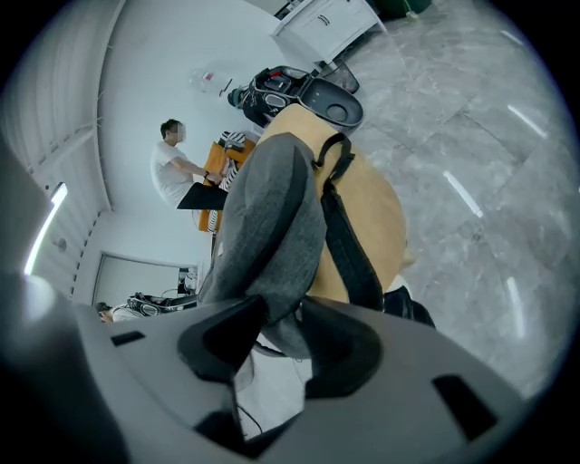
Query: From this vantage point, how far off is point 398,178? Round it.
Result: I'd say 52 cm.
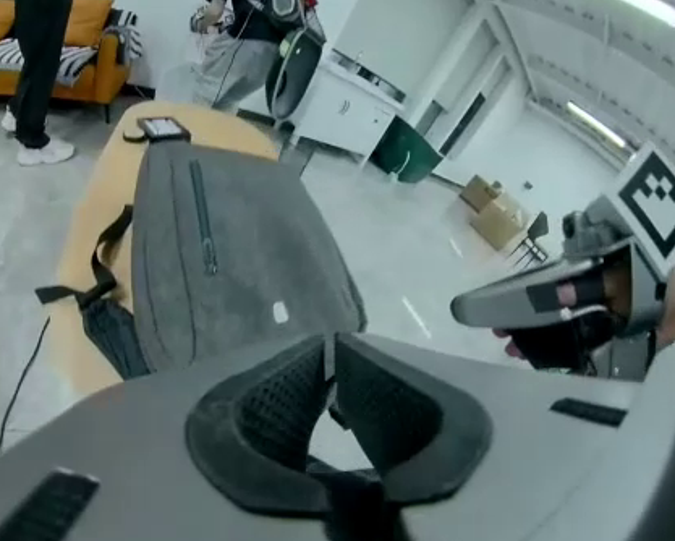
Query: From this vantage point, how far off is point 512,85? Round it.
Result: I'd say 287 cm.
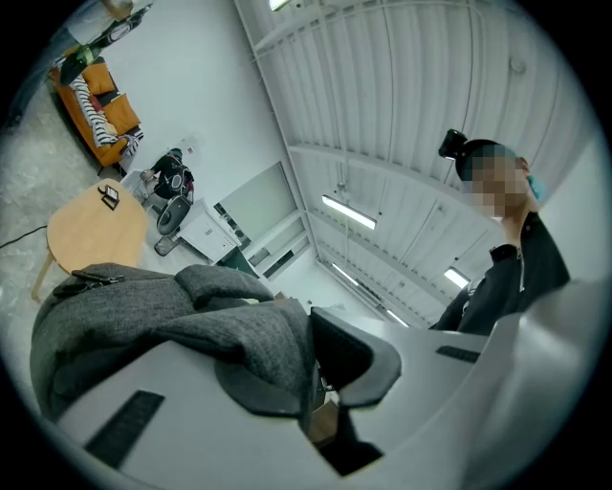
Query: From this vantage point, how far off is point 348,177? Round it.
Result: I'd say 195 cm.
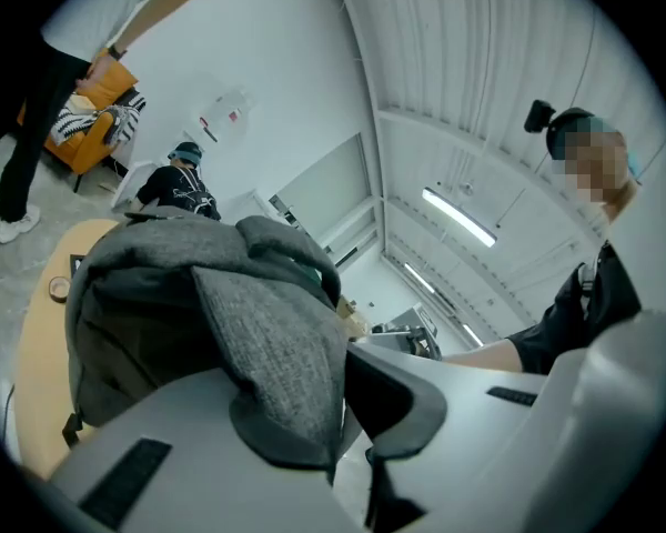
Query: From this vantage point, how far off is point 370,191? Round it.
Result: I'd say 320 cm.
